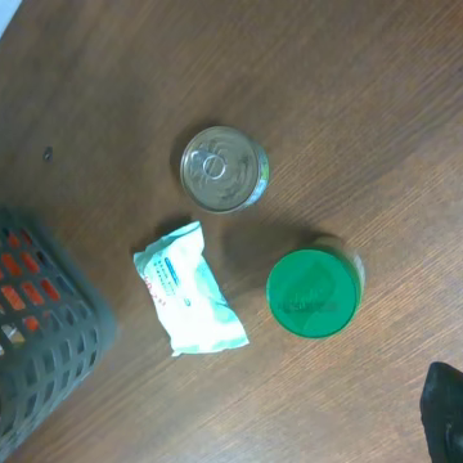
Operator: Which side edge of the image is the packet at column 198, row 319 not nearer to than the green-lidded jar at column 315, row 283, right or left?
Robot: Right
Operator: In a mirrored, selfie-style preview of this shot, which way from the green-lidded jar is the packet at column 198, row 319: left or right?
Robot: Right
